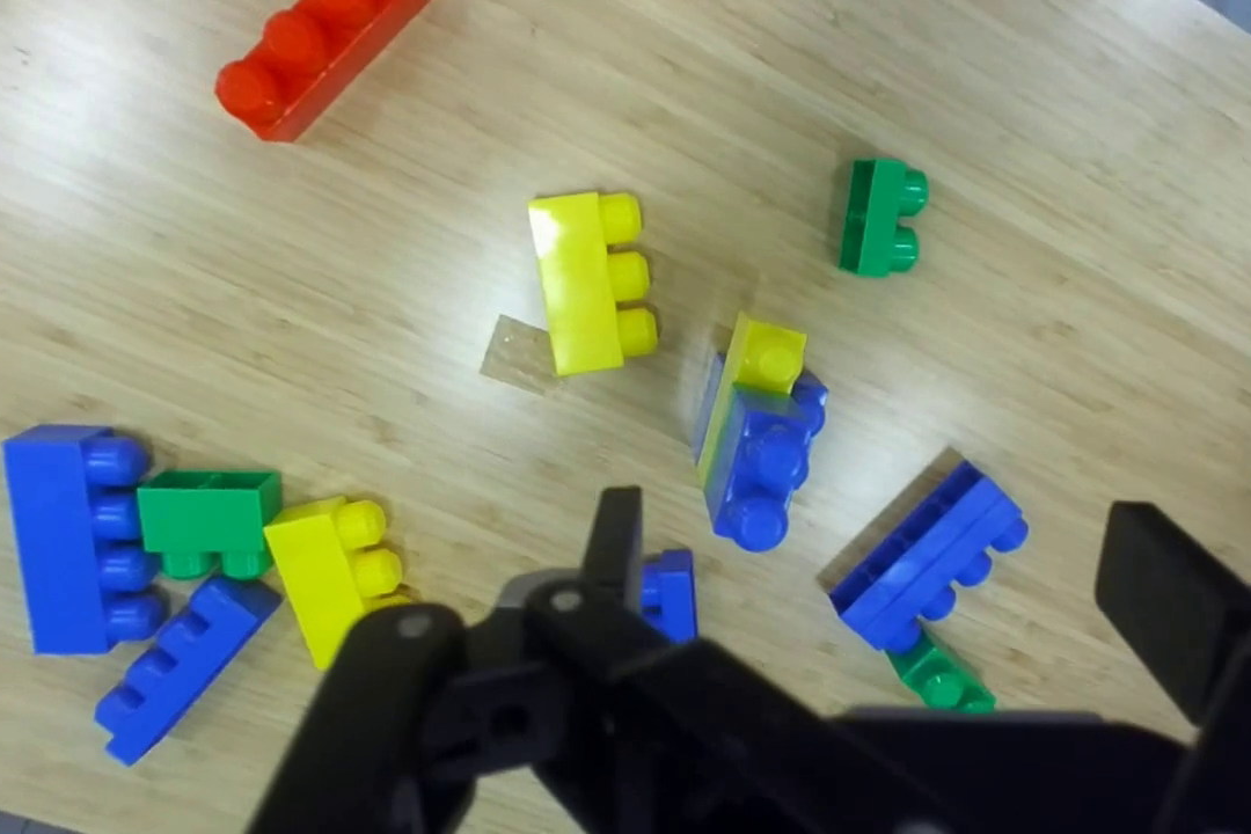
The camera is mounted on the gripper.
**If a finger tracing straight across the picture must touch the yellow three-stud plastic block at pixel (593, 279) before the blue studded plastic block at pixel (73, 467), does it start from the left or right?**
Right

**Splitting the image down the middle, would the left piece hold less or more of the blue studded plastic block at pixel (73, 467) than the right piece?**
More

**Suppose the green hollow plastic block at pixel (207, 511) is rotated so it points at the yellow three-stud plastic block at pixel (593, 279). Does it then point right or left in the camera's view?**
Right

